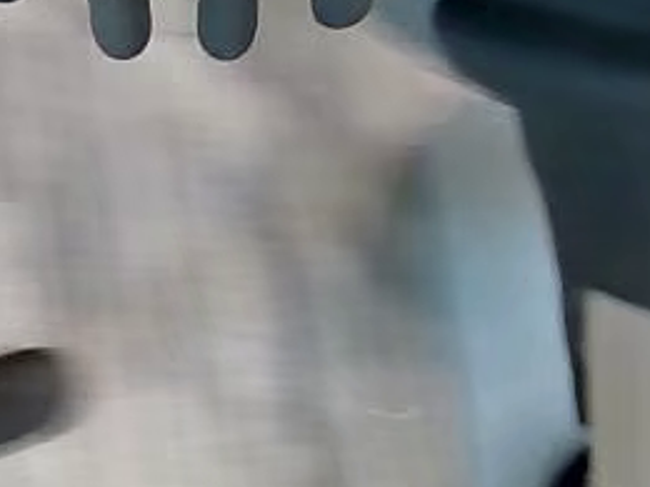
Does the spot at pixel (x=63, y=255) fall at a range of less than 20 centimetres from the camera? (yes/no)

no

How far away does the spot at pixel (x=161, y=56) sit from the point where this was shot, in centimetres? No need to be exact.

57 centimetres

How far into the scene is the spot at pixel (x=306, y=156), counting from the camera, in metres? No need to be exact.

0.62 metres

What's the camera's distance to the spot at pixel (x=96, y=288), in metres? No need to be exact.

0.54 metres

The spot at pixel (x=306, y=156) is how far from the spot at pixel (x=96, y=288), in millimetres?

195 millimetres

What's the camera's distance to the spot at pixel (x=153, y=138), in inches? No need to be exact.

22 inches

